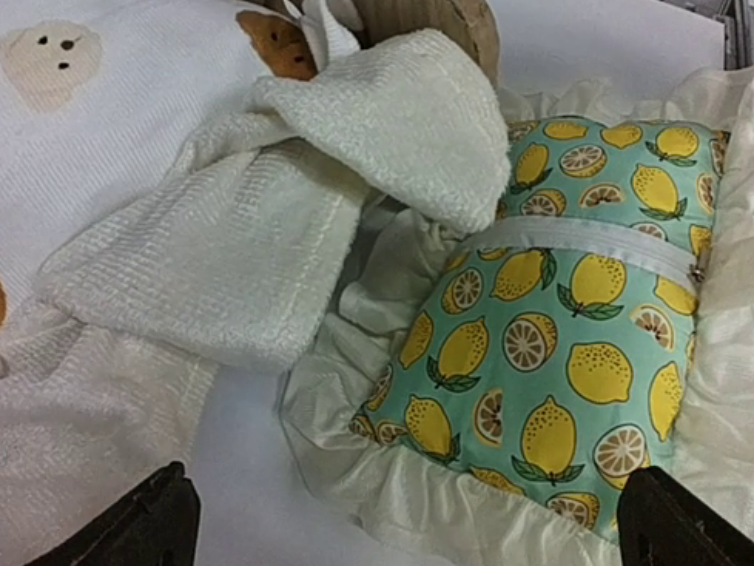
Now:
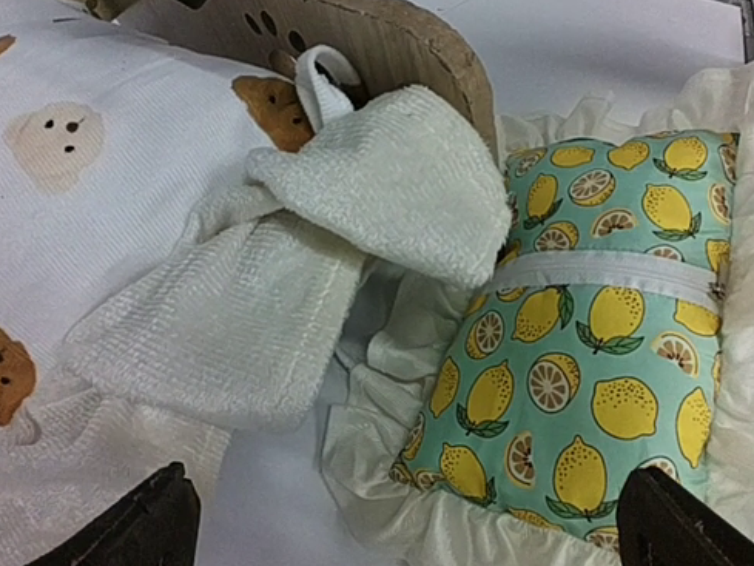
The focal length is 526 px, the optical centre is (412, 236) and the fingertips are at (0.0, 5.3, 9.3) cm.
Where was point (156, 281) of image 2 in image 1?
[148, 206]
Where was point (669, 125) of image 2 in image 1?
[662, 115]
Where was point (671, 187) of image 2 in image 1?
[661, 170]
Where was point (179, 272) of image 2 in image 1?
[175, 197]
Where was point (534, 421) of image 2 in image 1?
[506, 379]
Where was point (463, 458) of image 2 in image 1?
[429, 412]
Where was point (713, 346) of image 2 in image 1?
[688, 325]
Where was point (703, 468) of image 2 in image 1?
[671, 443]
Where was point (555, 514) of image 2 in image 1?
[519, 475]
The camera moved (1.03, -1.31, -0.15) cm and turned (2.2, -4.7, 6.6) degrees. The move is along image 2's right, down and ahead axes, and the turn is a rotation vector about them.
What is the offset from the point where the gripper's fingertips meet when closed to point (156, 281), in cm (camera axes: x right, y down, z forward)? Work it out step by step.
Same point in image 1: (148, 206)
Lens distortion: too large to triangulate
Depth by eye: about 14.1 cm
Right of the camera: about -7.5 cm
Down from the camera: about 1.3 cm
From the fingertips = (right, down, depth) - fingertips = (-7.5, 1.3, 14.1) - (0.0, 5.3, 9.3) = (-7.5, -4.0, 4.8) cm
Is that point where the fingertips would close? no
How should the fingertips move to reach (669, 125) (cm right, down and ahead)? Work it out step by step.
Same point in image 1: (662, 115)
Lens distortion: too large to triangulate
Depth by eye: about 24.4 cm
Right of the camera: about 13.3 cm
Down from the camera: about -5.7 cm
From the fingertips = (right, down, depth) - fingertips = (13.3, -5.7, 24.4) - (0.0, 5.3, 9.3) = (13.3, -11.0, 15.1) cm
Is that point where the fingertips would close? no
